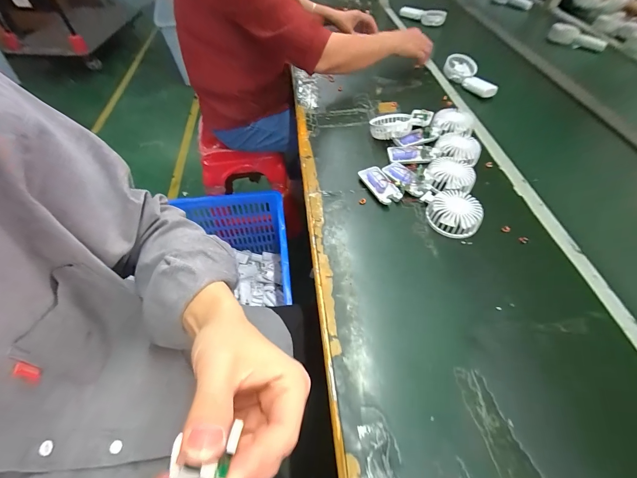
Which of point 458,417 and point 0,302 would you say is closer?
point 0,302

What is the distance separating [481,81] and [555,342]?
0.681 m

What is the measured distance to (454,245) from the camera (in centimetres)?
48.2

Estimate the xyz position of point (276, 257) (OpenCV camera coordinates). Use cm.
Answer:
(-17.0, 7.7, 117.5)

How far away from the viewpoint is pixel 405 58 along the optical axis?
77.1cm

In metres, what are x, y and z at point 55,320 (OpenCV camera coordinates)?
(-0.225, 0.069, 0.246)

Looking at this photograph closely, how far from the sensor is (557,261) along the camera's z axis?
45.5 cm

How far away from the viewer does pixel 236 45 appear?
683 millimetres

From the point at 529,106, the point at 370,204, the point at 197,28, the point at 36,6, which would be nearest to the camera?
the point at 370,204

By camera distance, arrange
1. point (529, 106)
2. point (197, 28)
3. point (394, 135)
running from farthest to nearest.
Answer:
1. point (529, 106)
2. point (197, 28)
3. point (394, 135)

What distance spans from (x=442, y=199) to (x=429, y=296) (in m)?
0.179

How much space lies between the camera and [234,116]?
33.36 inches

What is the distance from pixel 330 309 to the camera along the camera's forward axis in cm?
42.3

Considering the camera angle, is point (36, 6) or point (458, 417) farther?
point (36, 6)

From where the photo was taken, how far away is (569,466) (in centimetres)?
30.9

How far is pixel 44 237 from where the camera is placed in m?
0.226

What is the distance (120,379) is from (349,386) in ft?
0.872

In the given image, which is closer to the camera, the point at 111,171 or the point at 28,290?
the point at 28,290

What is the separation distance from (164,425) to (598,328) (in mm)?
567

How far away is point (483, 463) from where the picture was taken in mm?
311

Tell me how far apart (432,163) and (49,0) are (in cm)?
255.8

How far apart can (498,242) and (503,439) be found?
0.283 meters

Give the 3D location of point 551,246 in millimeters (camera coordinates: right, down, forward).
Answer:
(383, 12, 474)
